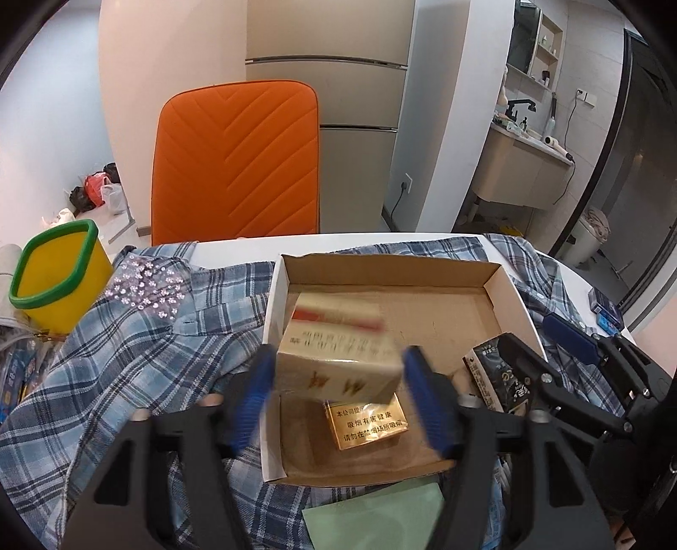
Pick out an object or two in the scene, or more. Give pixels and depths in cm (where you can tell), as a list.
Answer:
- worktop [237, 248]: 29.7 cm
- cream pack [338, 355]: 10.6 cm
- plaid shirt [140, 338]: 17.3 cm
- yellow bin [59, 277]

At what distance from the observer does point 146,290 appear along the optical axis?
0.210m

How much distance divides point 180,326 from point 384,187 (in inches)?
36.69

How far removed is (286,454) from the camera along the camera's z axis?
15.4 centimetres

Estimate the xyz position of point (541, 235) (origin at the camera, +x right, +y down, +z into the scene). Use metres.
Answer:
(1.572, -0.362, 1.518)

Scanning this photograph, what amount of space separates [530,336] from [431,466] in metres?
0.153

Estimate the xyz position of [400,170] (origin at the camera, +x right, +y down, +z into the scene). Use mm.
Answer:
(351, -624, 1329)

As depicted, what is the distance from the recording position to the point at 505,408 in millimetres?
148

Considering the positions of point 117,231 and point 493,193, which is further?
point 117,231

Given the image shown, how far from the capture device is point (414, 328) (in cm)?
23.4

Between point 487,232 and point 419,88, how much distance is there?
1166 millimetres

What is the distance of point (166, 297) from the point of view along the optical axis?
0.722 ft

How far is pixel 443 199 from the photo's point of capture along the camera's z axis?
1151mm

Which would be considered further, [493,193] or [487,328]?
[493,193]

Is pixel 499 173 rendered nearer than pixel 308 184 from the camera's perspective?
No

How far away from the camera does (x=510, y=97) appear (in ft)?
3.460

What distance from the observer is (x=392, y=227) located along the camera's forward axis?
5.010ft

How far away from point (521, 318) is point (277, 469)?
250 millimetres
